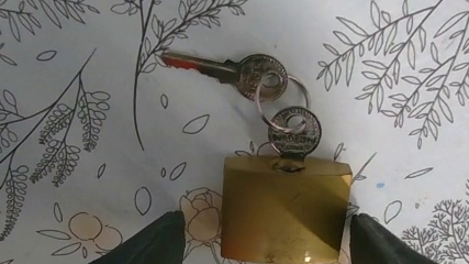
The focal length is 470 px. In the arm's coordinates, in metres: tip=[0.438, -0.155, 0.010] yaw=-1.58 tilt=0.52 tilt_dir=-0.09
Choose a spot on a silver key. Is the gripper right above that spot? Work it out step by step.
Silver key: pixel (293, 144)
Where the gripper would land: (267, 219)
Offset right in the image ~ 0.008 m
Offset up in the image ~ 0.025 m
Image right, in the arm's axes = (cos(yaw), sin(yaw)) = (cos(-1.58), sin(-1.58)) = (-0.009, -1.000)
Image up, in the arm's axes = (-sin(yaw), cos(yaw)) = (1.000, -0.009)
Move = offset right * image right + offset up * image up = 0.008 * (-0.009, -1.000) + 0.025 * (1.000, -0.009) = (0.025, -0.008) m
Goal = tip + move = (0.438, -0.155) + (0.025, -0.008) = (0.463, -0.163) m
Length of the move = sqrt(0.025**2 + (-0.008)**2) = 0.026 m
Lined up (within 0.02 m)? 0.026 >= 0.02, so no
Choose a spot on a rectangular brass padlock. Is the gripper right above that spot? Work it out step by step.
Rectangular brass padlock: pixel (287, 196)
Where the gripper would land: (267, 219)
Offset right in the image ~ 0.005 m
Offset up in the image ~ 0.013 m
Image right, in the arm's axes = (cos(yaw), sin(yaw)) = (cos(-1.58), sin(-1.58)) = (-0.009, -1.000)
Image up, in the arm's axes = (-sin(yaw), cos(yaw)) = (1.000, -0.009)
Move = offset right * image right + offset up * image up = 0.005 * (-0.009, -1.000) + 0.013 * (1.000, -0.009) = (0.013, -0.005) m
Goal = tip + move = (0.438, -0.155) + (0.013, -0.005) = (0.451, -0.160) m
Length of the move = sqrt(0.013**2 + (-0.005)**2) = 0.014 m
Lined up (within 0.02 m)? 0.014 < 0.02, so yes
